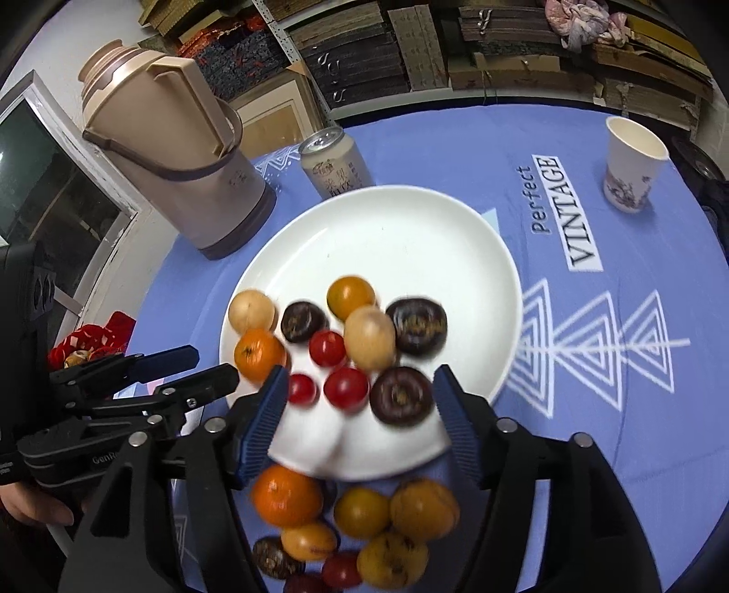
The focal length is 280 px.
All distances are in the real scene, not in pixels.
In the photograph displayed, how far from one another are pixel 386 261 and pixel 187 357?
0.190 meters

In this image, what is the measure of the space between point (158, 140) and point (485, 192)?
1.223 ft

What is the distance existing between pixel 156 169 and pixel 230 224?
13.8 cm

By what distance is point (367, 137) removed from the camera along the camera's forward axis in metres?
0.396

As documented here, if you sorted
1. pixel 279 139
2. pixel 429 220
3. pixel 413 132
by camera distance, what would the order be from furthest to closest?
pixel 279 139 → pixel 413 132 → pixel 429 220

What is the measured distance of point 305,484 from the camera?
0.151 metres

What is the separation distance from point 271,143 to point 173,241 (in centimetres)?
68.4

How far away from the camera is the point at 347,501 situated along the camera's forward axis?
14.2 cm

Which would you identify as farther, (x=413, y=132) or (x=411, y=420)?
(x=413, y=132)

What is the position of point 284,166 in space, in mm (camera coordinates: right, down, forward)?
(-133, -238, 444)

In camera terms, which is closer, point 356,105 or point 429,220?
point 429,220

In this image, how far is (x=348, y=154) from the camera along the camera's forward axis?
0.263 m

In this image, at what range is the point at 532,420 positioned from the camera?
0.151 meters

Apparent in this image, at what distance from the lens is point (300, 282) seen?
0.924 ft

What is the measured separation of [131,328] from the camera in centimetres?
73.6

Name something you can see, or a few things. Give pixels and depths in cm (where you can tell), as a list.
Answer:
- orange mandarin (259, 355): 20.7 cm
- beige thermos (178, 164): 25.1 cm
- white plate (401, 237): 26.1 cm
- yellow tomato (351, 297): 21.0 cm
- drink can (335, 162): 26.1 cm
- paper cup (631, 164)

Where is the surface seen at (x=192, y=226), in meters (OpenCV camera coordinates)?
(-0.237, -0.105, 0.335)

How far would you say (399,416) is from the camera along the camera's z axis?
163mm
